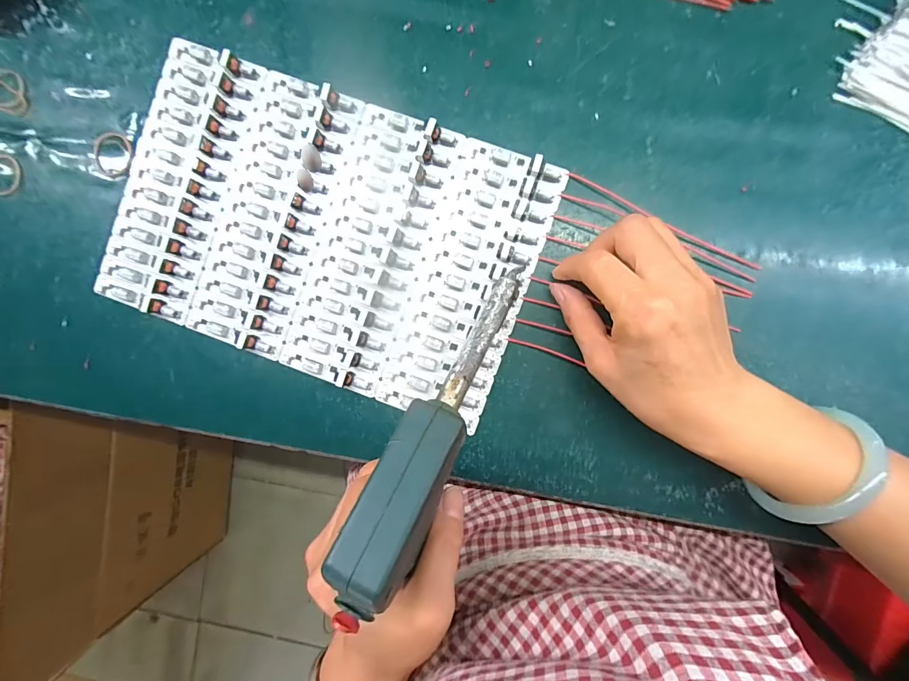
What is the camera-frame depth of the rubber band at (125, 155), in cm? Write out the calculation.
Opposite edges: (113, 131), (113, 179)
True size across the view ≈ 3.5 cm
Apparent size = 179 − 131 = 48 px
Focal length ≈ 410 px
Depth = focal length × true size / apparent size = 410 × 3.5 / 48 = 29.9 cm
